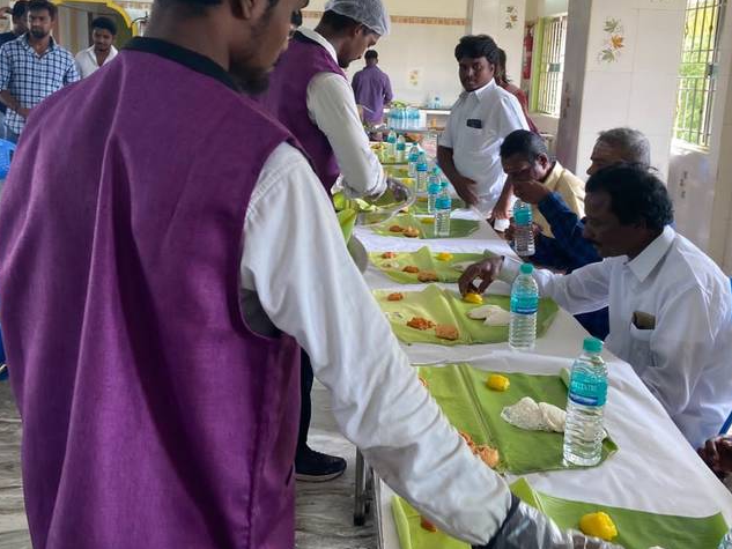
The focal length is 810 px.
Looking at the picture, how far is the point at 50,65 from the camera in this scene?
5618 mm

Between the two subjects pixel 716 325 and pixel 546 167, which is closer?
pixel 716 325

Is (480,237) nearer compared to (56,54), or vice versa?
(480,237)

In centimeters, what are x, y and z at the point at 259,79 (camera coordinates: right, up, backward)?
(-13, 24, -100)

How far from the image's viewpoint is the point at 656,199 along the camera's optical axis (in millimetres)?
2088

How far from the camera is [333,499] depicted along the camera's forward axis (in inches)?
107

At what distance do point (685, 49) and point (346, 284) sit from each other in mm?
6363

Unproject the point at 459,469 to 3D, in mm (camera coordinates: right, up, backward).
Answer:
(110, -228, -938)

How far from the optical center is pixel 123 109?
2.88ft

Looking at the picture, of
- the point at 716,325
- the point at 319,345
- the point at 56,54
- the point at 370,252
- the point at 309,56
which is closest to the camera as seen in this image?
the point at 319,345

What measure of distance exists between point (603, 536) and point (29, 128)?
1.01 metres

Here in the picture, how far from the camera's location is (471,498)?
0.93m

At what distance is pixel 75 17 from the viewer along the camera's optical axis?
1233cm

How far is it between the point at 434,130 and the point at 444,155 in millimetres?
4418

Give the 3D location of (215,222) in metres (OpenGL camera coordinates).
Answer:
(-0.15, 0.05, -0.84)

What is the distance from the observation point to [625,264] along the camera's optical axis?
2236 millimetres

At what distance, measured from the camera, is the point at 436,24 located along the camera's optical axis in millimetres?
10933

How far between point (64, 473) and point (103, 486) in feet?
0.18

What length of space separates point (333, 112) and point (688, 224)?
4.09 meters

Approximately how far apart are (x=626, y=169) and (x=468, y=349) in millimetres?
647

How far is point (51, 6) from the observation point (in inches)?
216

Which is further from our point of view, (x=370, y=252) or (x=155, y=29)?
(x=370, y=252)

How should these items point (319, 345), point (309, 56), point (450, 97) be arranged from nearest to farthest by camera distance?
point (319, 345) → point (309, 56) → point (450, 97)
